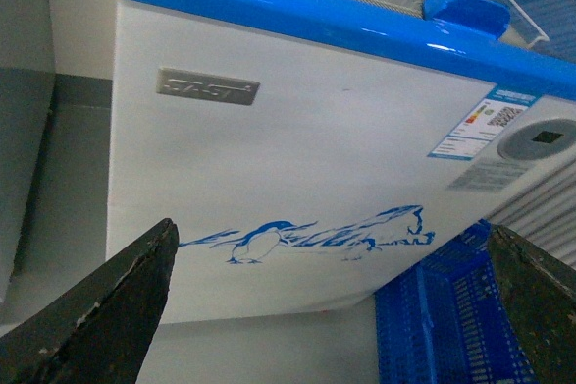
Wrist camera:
Question: What lateral correction lines the TCP up with the fridge located at (343,83)? Report lengths in mm. Number only. Positive means right.
Answer: 27

Question: How much reach is still needed along the approach axis to get level with the fridge located at (343,83)? Report lengths in mm. Number only.
Answer: 207

